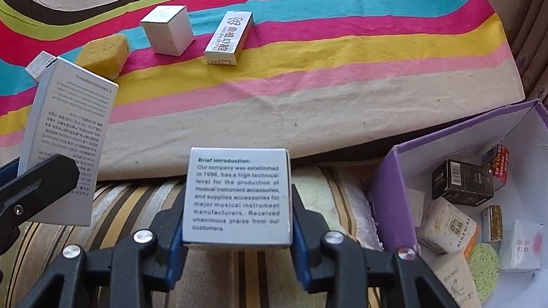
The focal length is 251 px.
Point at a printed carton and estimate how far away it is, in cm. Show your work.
Location: (238, 196)
Edge pixels: (185, 197), (291, 199)
Span in pixels = √((291 − 185)² + (199 − 197)²) = 106 px
Actual span ≈ 3.9 cm
Depth = focal length × actual span / span in pixels = 251 × 3.9 / 106 = 9.2 cm
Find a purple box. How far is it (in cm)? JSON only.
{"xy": [395, 192], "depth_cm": 14.4}
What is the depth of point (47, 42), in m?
0.35
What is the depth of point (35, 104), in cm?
8.9
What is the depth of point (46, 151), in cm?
8.6
